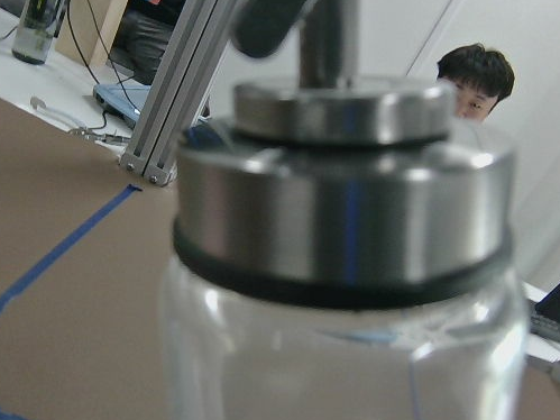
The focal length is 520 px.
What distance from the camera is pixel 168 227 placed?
591 mm

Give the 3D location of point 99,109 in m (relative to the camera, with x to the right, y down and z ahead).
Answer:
(-0.372, -0.207, 1.062)

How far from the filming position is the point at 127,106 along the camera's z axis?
1.054 meters

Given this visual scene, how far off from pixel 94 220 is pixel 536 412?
1.829 feet

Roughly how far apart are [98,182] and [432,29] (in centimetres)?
210.8

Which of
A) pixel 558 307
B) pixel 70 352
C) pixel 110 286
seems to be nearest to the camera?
pixel 70 352

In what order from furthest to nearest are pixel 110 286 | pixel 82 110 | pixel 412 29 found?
pixel 412 29
pixel 82 110
pixel 110 286

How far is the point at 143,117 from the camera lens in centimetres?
62.2

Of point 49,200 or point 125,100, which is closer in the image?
point 49,200

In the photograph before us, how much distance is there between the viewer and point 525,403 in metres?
0.631

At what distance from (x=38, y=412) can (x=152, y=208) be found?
31.0 centimetres

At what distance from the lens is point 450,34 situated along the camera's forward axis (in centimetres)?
234.6

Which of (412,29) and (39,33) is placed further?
(412,29)

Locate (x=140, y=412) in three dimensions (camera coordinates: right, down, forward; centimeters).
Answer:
(-9.7, 14.1, 36.1)

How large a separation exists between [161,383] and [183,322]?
0.115m

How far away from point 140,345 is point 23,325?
0.291ft

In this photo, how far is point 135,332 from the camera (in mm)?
425

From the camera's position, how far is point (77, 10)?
1199mm

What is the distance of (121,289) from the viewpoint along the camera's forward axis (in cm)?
46.2

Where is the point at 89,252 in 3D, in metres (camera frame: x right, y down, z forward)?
(-0.179, 0.040, 0.486)

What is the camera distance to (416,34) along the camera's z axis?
2.360m

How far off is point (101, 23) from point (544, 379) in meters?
1.141

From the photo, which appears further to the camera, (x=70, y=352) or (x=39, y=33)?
(x=39, y=33)
